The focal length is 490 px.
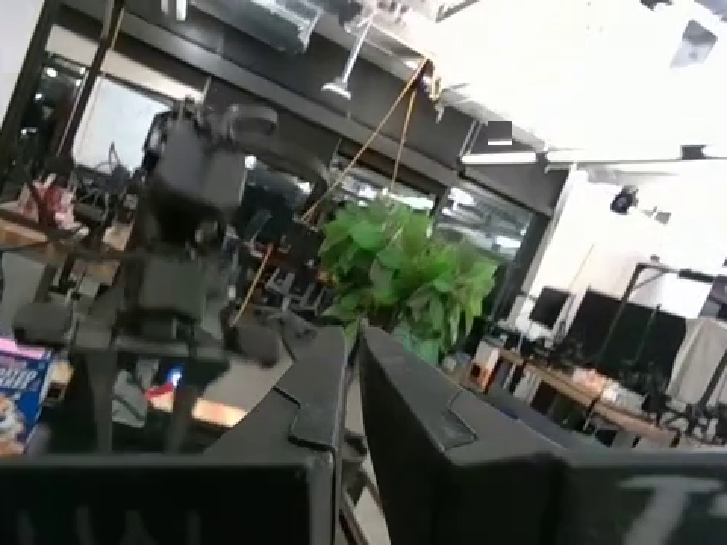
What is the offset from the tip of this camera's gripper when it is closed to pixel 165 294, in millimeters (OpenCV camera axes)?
(-132, -3, 210)

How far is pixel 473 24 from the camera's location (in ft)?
12.366

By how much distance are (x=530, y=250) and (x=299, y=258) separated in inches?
105.30

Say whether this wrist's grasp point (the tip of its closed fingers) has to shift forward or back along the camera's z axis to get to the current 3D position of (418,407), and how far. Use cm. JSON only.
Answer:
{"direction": "back", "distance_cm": 3.9}

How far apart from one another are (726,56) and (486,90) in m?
1.760

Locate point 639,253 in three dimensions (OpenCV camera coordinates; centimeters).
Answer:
(245.4, -17.1, 464.6)

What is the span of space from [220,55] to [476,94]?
2.307m

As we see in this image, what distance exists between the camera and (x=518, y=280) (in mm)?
4935

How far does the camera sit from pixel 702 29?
10.021 ft

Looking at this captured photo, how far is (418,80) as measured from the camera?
4.647 metres

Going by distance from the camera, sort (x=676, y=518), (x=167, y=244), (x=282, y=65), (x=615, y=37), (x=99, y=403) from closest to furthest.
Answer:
1. (x=676, y=518)
2. (x=99, y=403)
3. (x=167, y=244)
4. (x=615, y=37)
5. (x=282, y=65)

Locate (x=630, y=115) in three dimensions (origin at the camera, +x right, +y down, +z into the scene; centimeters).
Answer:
(205.3, -121.4, 399.8)

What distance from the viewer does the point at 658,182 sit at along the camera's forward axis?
4.678 metres

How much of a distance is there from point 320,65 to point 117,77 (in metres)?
1.707

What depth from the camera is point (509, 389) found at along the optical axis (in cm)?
378.7

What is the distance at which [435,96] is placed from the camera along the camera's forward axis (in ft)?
15.471

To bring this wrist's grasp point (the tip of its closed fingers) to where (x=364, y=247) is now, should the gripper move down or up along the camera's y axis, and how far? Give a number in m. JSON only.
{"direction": "up", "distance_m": 0.046}

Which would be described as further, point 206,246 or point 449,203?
point 449,203

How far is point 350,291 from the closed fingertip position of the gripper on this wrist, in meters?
0.475

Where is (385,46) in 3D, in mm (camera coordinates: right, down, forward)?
(184, -1989, 4347)

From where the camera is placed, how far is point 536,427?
3.257m

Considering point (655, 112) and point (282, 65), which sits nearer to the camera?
point (655, 112)

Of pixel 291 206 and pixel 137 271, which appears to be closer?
pixel 137 271

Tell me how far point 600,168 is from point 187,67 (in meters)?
3.847

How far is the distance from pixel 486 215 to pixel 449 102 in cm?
116.3

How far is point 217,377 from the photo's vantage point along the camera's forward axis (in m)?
0.344

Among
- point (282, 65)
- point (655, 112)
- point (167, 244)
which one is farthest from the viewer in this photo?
point (282, 65)
